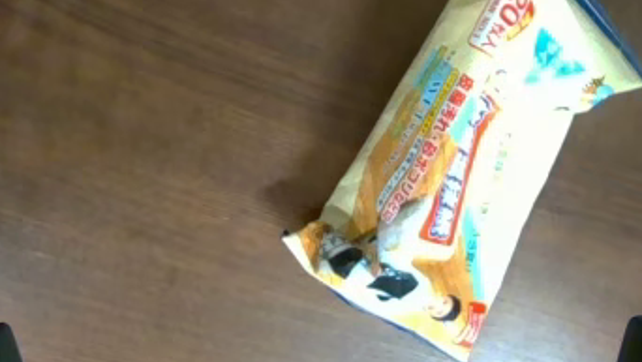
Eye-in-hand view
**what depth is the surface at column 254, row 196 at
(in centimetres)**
Approximately 34 cm.

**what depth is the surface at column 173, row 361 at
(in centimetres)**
Approximately 35 cm.

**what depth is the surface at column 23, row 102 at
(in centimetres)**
Approximately 31 cm.

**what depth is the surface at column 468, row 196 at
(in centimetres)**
Approximately 33 cm.

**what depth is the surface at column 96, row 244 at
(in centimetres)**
Approximately 33 cm.

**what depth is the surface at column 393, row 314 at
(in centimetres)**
Approximately 33 cm.

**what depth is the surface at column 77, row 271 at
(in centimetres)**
Approximately 33 cm.

